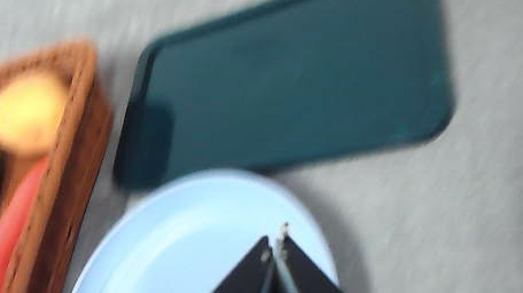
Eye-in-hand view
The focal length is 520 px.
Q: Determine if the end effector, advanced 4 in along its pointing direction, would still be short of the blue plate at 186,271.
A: yes
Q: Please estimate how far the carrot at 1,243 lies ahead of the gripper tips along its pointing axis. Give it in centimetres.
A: approximately 23.0 cm
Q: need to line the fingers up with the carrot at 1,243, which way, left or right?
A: left
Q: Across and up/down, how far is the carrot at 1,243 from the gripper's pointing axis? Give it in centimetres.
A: left by 20.3 cm, then down by 13.2 cm
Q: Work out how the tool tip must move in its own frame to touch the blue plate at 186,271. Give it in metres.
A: left by 0.061 m, then down by 0.132 m, then forward by 0.193 m
